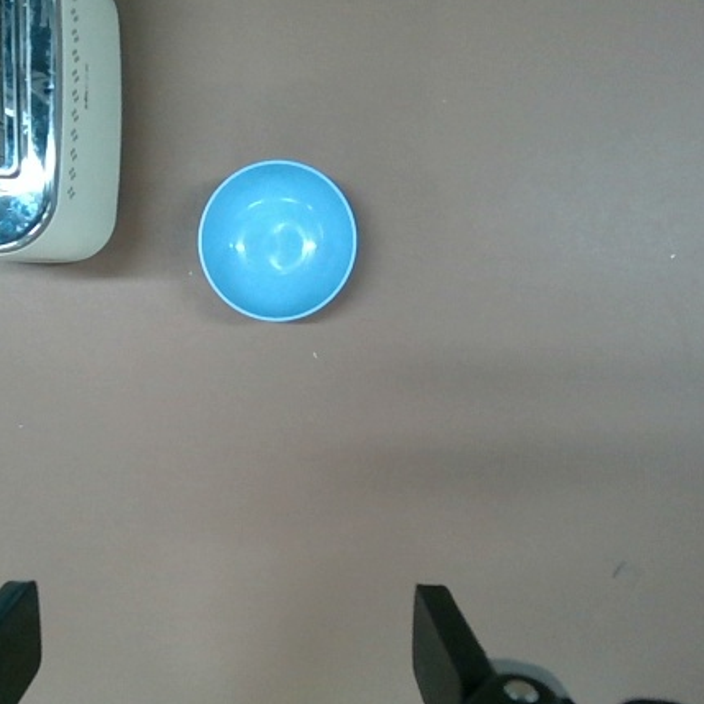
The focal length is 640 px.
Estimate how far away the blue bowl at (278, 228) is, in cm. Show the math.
Actual span ≈ 13.7 cm
Edges: (277, 161), (277, 320)
Span in the image = 320 - 161 = 159 px
Depth = focal length * actual span / span in the image = 640 * 13.7 / 159 = 55.1 cm
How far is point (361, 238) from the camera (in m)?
0.59
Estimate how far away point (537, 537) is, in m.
0.62
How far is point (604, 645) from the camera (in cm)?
63.7
